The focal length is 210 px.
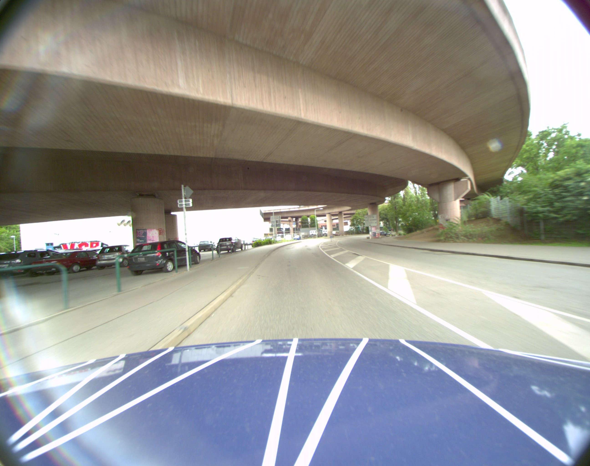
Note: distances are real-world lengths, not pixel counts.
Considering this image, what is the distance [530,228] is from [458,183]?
9.06 meters

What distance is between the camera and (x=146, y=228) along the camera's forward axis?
14182mm

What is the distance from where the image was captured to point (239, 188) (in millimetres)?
17242

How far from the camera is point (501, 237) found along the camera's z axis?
16770mm

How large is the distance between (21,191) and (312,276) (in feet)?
57.0

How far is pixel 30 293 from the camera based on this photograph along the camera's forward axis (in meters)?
7.99

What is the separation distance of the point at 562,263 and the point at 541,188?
10.1m

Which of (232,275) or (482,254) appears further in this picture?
(482,254)

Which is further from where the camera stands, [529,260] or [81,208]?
[81,208]

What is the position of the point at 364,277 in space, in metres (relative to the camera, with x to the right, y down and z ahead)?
(2.49, 1.53, 7.62)

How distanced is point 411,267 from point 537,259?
558 centimetres

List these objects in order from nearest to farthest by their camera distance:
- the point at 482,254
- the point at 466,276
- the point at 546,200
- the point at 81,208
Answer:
the point at 466,276
the point at 482,254
the point at 546,200
the point at 81,208

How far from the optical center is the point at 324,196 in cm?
2487

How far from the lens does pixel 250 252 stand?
61.5 feet

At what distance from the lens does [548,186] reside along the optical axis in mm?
13689

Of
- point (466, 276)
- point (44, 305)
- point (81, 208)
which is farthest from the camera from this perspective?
point (81, 208)

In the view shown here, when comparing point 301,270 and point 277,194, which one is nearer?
point 301,270

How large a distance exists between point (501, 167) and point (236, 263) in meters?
38.9

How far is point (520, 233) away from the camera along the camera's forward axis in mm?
15915

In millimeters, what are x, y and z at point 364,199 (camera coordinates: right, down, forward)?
(10985, -5759, 33420)

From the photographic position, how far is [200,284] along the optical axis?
692 cm

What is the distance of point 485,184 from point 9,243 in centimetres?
10726

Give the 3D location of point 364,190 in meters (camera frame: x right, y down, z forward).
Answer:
(9.48, -6.18, 28.76)
